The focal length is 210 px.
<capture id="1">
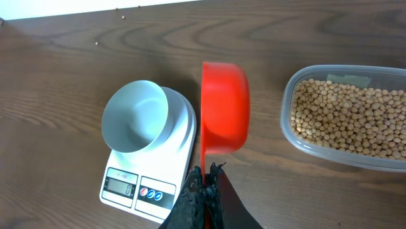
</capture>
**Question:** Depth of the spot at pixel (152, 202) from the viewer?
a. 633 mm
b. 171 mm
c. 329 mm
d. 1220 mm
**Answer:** c

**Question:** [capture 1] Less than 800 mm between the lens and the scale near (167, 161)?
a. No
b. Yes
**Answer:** b

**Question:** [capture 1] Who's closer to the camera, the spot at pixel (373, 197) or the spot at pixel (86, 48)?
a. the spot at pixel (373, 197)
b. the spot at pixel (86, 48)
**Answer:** a

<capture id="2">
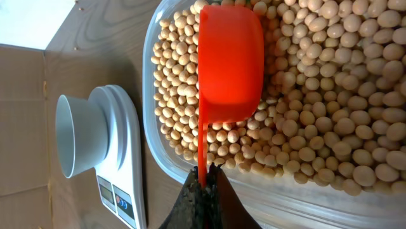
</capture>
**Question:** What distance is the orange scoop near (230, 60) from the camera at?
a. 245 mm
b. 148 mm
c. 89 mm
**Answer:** c

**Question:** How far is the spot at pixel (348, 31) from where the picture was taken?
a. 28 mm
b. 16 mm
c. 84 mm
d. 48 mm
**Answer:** c

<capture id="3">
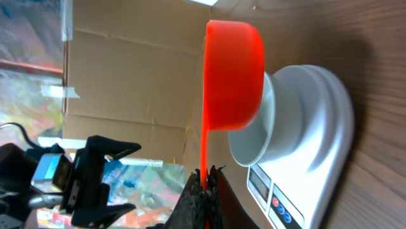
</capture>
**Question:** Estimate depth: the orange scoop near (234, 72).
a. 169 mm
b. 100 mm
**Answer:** b

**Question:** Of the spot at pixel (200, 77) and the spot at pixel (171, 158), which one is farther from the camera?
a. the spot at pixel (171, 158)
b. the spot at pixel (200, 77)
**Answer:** a

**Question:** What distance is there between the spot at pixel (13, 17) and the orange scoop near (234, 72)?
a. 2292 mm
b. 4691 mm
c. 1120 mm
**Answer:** c

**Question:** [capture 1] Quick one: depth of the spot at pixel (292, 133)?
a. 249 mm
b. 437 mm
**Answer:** a

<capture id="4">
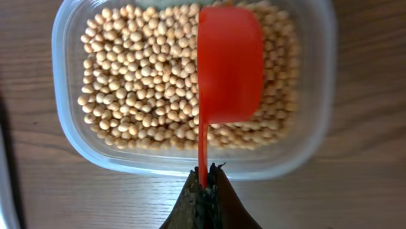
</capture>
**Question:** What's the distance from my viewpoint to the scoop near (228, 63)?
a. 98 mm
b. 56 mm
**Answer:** a

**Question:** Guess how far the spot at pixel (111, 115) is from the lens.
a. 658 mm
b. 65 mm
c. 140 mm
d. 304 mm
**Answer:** c

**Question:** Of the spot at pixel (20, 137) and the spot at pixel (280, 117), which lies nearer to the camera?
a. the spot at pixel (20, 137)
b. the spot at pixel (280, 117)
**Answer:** b

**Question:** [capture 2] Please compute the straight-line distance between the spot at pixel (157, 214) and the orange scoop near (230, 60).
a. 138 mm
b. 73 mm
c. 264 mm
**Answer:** c

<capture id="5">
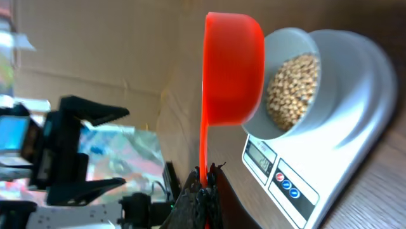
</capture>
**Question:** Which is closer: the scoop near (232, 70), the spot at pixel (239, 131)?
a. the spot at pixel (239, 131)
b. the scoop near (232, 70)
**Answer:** b

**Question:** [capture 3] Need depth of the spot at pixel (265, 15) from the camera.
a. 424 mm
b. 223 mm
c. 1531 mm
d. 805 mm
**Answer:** a

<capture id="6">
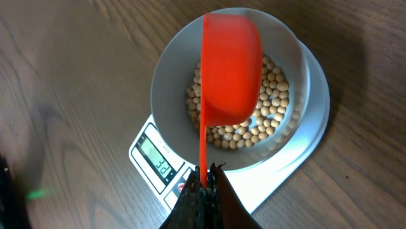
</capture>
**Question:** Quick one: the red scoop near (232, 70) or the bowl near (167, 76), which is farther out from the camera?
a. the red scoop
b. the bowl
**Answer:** b

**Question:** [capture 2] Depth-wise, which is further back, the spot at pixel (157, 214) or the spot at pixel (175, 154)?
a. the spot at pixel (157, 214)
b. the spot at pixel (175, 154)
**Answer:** a

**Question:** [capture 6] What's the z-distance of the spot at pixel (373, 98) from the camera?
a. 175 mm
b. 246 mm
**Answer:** a

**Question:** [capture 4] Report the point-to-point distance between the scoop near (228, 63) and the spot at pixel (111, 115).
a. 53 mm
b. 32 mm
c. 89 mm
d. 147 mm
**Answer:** c

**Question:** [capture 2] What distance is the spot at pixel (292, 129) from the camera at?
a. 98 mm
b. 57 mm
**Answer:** a

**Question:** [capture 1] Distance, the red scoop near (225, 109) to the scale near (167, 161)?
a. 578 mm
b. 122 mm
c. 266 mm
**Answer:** c

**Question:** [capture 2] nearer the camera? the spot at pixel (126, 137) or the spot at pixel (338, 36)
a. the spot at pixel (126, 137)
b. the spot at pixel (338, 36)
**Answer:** b

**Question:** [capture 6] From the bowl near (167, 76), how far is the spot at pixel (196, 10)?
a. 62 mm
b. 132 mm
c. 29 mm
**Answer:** b

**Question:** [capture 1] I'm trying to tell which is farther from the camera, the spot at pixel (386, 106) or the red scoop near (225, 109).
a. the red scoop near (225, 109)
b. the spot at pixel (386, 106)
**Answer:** b

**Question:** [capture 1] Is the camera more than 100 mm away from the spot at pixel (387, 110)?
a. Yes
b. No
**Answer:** a

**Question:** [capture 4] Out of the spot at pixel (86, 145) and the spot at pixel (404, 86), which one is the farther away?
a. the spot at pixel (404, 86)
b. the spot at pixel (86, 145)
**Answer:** a

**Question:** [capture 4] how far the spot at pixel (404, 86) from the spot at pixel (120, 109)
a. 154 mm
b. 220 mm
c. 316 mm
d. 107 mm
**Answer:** b

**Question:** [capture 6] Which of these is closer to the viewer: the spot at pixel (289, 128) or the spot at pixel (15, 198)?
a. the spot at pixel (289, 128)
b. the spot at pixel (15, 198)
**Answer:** a

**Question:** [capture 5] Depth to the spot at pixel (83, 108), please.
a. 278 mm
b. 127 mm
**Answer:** a

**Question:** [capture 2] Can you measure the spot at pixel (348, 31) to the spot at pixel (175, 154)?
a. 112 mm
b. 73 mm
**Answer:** a

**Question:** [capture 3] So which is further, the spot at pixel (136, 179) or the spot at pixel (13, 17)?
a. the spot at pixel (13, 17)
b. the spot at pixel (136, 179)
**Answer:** b

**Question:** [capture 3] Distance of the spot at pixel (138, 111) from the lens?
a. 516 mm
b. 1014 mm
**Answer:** b

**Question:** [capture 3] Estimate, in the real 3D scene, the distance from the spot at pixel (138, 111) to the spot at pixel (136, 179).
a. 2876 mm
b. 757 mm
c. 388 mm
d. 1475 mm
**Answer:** c

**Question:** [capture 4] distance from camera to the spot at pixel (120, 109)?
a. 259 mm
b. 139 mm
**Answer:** b

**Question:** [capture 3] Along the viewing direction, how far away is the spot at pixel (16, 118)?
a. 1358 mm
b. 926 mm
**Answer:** b

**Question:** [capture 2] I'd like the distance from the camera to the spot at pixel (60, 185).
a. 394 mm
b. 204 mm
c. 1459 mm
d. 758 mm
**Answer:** d

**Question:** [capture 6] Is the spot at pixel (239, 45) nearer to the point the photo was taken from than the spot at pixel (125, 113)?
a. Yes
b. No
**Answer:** a

